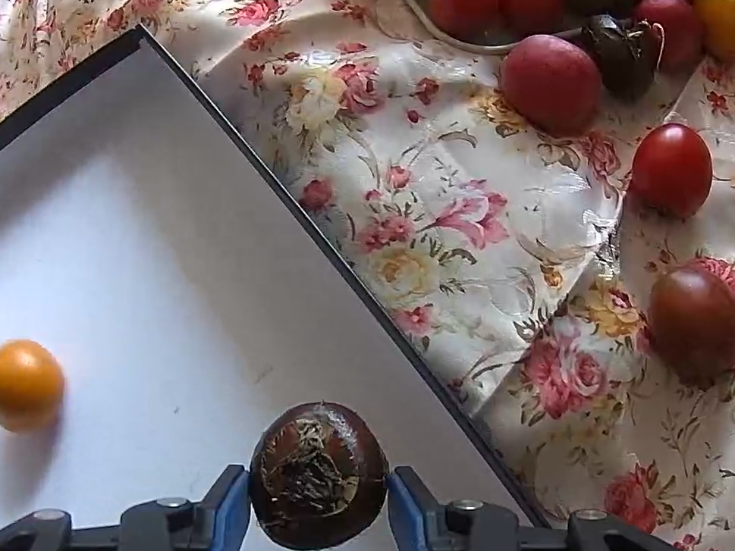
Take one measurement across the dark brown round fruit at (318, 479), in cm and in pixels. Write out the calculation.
Actual span ≈ 3.5 cm
Opposite edges: (318, 402), (318, 550)
Span in pixels = 550 − 402 = 148 px
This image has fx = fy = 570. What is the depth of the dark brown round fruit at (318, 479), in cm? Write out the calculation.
Distance = focal length × actual span / span in pixels = 570 × 3.5 / 148 = 13.5 cm
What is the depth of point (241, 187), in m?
0.24
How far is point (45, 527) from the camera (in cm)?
8.0
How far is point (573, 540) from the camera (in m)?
0.08
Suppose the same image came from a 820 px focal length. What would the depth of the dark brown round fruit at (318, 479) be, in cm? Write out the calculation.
Distance = focal length × actual span / span in pixels = 820 × 3.5 / 148 = 19.4 cm
